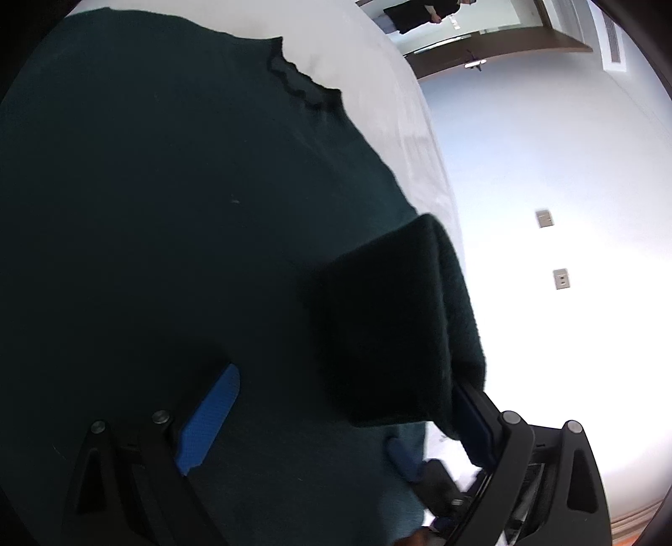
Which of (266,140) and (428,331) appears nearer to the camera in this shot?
(428,331)

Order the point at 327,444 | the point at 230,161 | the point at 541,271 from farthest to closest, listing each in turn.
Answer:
the point at 541,271 > the point at 327,444 > the point at 230,161

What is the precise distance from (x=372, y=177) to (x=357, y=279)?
0.148m

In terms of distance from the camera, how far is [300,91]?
174 millimetres

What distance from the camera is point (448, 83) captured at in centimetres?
137.1

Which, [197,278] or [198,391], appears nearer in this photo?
[198,391]

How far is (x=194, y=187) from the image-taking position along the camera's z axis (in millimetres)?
103

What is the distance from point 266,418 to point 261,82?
0.228 metres

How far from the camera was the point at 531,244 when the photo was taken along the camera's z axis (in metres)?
0.976

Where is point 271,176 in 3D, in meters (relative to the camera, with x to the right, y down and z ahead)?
(-0.038, -0.068, 0.141)

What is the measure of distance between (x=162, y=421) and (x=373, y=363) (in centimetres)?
10.7

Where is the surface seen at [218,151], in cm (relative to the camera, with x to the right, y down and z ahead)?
(-6.3, -7.4, 11.4)

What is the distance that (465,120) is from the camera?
1299 mm

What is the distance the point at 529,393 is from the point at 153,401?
1.299 metres

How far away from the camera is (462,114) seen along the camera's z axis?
1.318m

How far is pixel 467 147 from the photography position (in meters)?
1.289

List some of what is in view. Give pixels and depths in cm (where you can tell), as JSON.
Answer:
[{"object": "white bed", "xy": [378, 63]}, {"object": "person", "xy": [420, 13]}, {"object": "dark green sweater", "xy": [167, 209], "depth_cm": 9.3}]

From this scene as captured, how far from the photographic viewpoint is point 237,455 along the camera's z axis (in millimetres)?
103
